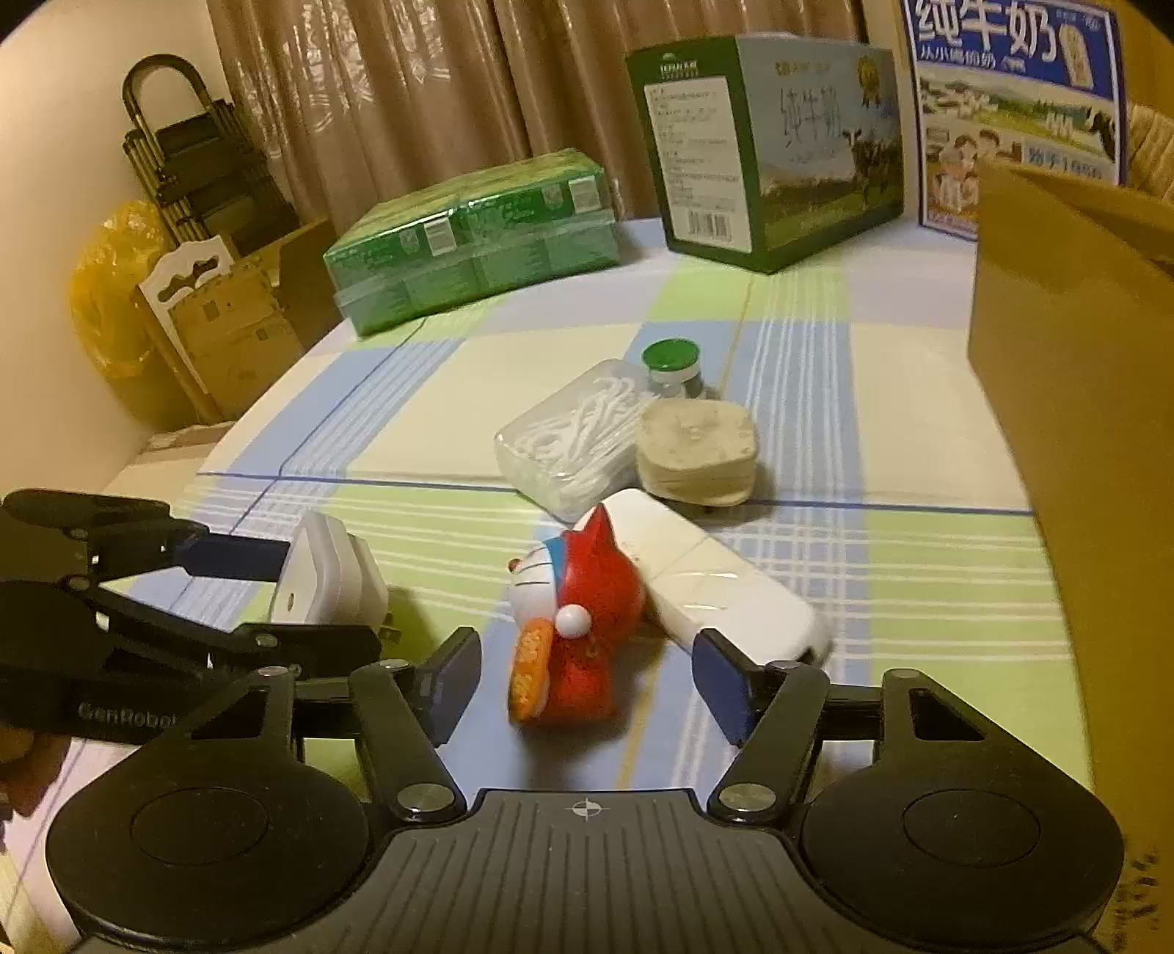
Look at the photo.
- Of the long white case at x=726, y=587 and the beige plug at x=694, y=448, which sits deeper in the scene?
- the beige plug
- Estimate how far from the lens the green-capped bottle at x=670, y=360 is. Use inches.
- about 10.8 inches
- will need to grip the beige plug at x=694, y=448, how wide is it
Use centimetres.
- about 4.8 centimetres
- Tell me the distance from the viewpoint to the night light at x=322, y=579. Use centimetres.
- about 17.2 centimetres
